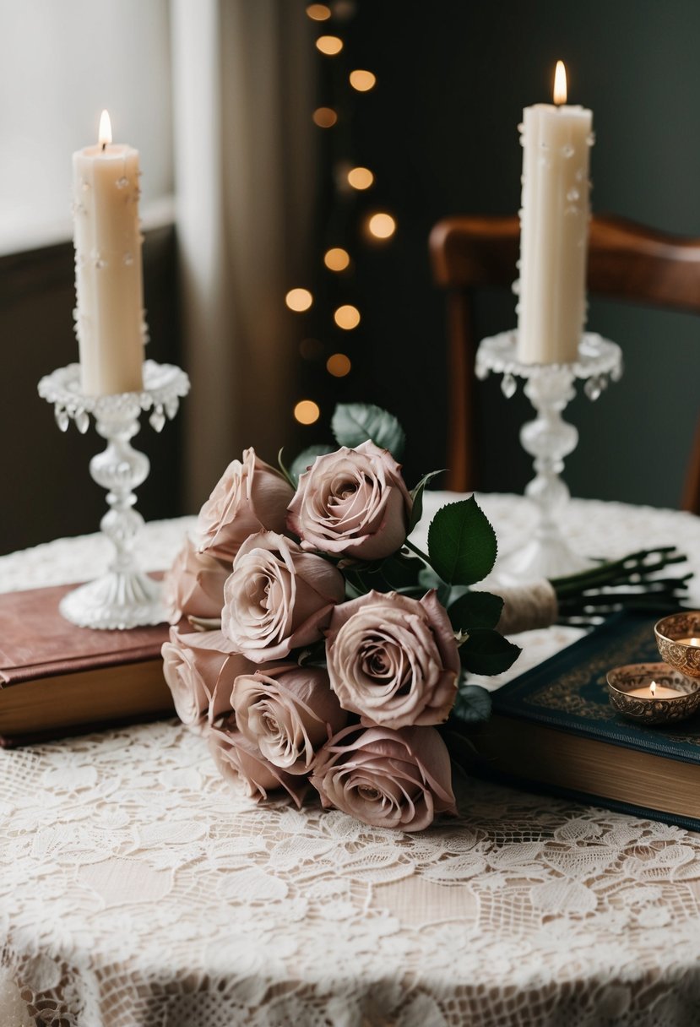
Q1. delta depth the cream pillar candle near 555,229 vs the tealight candle in bowl near 653,692 (centimeters)?
A1. 20.4

Q2. Tell me if the rose bud near 393,659 is nearer to the camera than 60 cm. True or false?
A2. false

Q3. How far does the camera sit from the dusty pink rose near 386,775 (centimeters)?
A3. 98.6

Q4. Judge whether the dusty rose bouquet lies more than 50 cm away from the camera. True or false?
A4. true

Q5. How much is the distance from the dusty pink rose near 386,775 to the tealight candle in bowl near 653,692 (centimeters)?
A5. 17.1

Q6. I'd like the distance from the camera to the white crystal candle holder near 119,481. (Unit: centimeters)
A6. 121.8

